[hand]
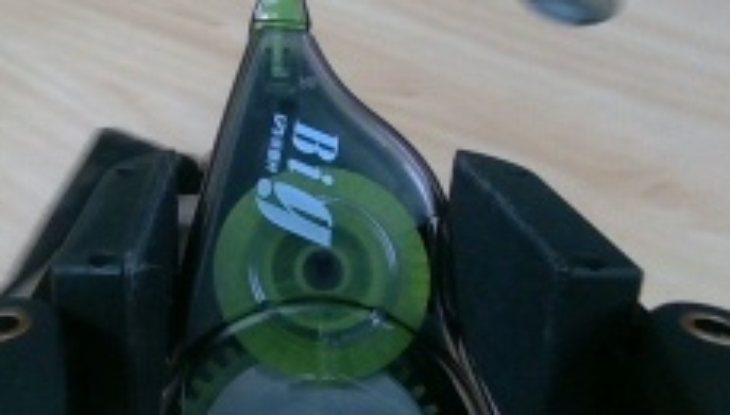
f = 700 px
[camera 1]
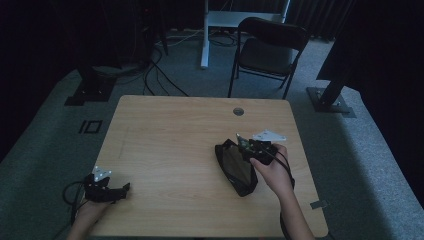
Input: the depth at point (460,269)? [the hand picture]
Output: Approx. 3.7 inches.
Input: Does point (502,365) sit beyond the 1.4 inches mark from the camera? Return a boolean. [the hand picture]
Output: True
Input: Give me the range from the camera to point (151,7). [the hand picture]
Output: Approx. 12.8 inches.
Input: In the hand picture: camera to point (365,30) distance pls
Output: Approx. 13.1 inches.
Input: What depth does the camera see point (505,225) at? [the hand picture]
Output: Approx. 3.3 inches.
